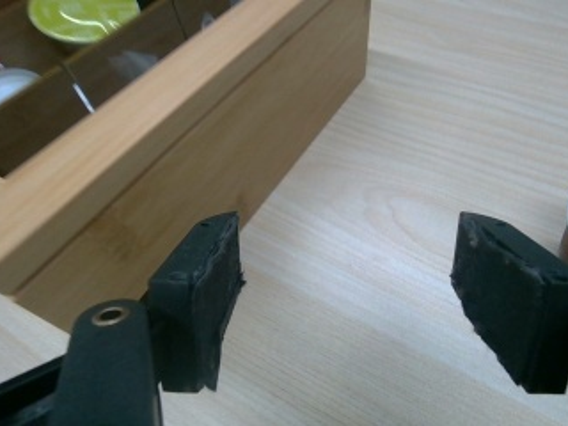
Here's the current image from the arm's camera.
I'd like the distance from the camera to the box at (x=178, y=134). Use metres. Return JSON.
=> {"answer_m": 0.137}
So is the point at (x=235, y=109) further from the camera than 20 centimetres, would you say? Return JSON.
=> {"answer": false}
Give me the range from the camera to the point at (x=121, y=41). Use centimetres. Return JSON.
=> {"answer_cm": 19.1}
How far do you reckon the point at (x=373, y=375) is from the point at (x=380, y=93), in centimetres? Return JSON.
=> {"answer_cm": 18.3}
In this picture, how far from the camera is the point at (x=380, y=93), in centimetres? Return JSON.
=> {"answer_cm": 25.9}
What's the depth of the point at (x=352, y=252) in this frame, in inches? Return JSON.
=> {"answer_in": 7.5}
